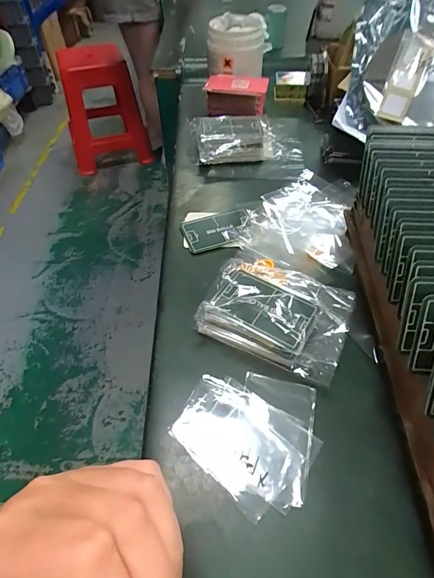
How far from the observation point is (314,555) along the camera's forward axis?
21.8cm

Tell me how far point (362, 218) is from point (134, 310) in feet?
3.413

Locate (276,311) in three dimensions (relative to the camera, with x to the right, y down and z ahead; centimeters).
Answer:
(5.2, 2.0, 31.2)

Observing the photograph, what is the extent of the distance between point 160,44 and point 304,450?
993mm

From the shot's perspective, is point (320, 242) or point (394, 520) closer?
point (394, 520)

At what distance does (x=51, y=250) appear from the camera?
1.479 metres

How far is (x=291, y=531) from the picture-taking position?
22.8 centimetres

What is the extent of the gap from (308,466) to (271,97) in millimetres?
625

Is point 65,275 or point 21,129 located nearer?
point 65,275

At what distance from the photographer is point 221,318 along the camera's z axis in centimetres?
30.6

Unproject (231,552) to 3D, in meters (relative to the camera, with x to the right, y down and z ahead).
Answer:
(0.009, 0.167, 0.225)

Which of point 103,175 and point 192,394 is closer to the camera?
point 192,394

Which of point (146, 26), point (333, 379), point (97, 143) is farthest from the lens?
point (97, 143)

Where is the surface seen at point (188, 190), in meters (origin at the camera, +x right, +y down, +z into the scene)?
(-0.038, -0.133, 0.477)

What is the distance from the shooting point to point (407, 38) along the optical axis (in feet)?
1.527

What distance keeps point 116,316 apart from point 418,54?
43.43 inches

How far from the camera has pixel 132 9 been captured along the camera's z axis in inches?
55.83

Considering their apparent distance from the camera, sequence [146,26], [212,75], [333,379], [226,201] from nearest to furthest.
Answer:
1. [333,379]
2. [226,201]
3. [212,75]
4. [146,26]

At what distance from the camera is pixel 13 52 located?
2083mm

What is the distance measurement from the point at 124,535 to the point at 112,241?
1484mm

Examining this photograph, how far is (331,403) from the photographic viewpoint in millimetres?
284

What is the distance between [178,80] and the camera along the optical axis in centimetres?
70.1

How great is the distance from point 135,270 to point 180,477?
1.224 meters
